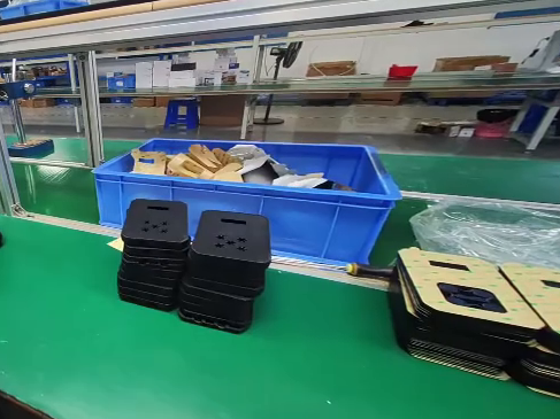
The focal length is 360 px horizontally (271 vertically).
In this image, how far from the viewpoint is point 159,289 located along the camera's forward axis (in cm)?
50.7

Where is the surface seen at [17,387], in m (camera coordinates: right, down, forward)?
(-0.263, 0.276, 0.343)

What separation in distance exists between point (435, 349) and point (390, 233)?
515 millimetres

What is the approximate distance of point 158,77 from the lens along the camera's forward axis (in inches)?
156.34

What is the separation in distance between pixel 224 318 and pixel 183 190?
0.935ft

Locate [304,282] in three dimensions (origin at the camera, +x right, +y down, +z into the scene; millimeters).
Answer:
(31, 146, 659)

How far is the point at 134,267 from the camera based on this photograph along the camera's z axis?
1.585 ft

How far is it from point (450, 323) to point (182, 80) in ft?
12.892

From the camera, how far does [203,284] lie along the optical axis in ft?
1.584

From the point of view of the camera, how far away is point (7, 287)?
0.472 metres

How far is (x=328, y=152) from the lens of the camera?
0.969 metres

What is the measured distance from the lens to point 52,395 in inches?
13.76

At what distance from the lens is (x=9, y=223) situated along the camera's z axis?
64.3 centimetres

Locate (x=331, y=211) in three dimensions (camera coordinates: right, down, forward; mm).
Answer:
(68, 2, 663)

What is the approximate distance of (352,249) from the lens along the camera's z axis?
28.18 inches
